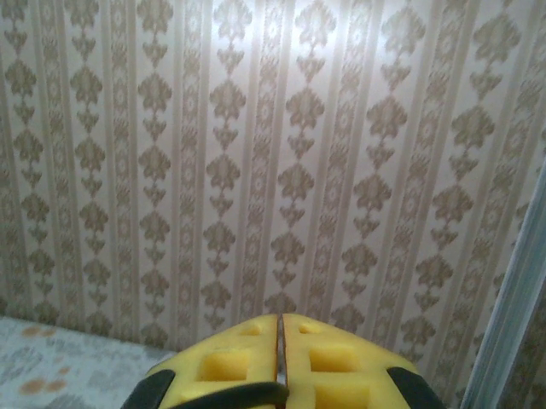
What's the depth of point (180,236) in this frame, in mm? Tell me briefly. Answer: It's about 693 mm away.
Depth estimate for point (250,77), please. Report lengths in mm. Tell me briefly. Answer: Somewhere near 584 mm.
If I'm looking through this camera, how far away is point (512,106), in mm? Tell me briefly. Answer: Approximately 531 mm.
